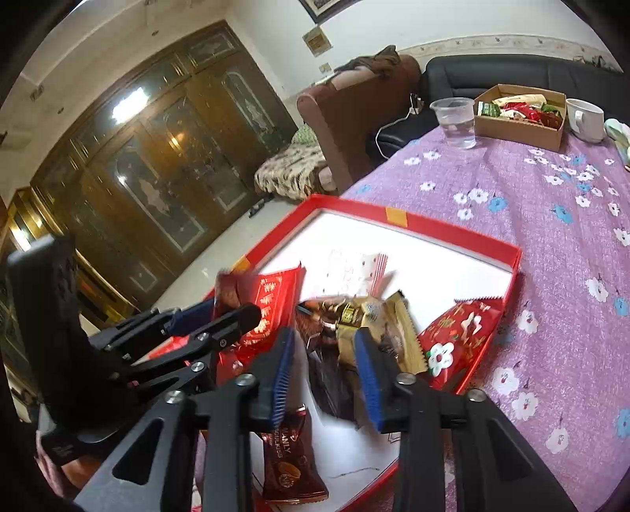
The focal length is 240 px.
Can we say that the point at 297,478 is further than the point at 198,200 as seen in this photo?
No

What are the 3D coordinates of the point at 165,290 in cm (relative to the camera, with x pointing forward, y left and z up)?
(271.0, 204.0, -24.7)

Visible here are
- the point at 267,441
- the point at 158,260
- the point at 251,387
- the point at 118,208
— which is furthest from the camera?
the point at 158,260

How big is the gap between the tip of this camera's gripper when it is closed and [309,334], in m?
0.019

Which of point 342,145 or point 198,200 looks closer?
point 342,145

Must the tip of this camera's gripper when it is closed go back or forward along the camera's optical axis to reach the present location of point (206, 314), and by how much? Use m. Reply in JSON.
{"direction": "forward", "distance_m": 0.037}

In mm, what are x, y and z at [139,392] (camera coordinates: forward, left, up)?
(76, 82, -55)

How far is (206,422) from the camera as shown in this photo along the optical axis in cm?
6.2

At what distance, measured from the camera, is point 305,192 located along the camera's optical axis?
178.1 centimetres

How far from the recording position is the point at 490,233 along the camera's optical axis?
184 mm

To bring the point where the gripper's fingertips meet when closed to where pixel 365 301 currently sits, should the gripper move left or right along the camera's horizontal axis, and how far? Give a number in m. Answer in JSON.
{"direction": "right", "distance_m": 0.026}

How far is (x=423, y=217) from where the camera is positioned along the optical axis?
19.8 cm

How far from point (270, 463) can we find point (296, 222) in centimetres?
27.1

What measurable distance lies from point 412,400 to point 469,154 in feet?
1.136

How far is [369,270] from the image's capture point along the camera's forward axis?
19.4 centimetres

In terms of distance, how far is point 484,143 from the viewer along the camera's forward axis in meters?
0.281

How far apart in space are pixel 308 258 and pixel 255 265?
71 mm

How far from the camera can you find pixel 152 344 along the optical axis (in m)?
0.136

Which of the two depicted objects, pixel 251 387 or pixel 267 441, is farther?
pixel 267 441

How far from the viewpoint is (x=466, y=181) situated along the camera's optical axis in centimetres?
24.2

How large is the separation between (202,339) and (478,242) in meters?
0.204

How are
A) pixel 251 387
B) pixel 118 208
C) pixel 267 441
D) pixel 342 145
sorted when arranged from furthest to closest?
pixel 118 208 > pixel 342 145 > pixel 267 441 > pixel 251 387

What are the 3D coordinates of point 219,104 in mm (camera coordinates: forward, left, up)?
(2230, 1239, 2030)

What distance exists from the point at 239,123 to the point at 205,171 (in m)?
0.738

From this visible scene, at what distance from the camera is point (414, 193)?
27.2cm

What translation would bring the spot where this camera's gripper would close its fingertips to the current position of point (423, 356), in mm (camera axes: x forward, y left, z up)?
(-11, -55, -10)

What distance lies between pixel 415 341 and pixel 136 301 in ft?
11.448
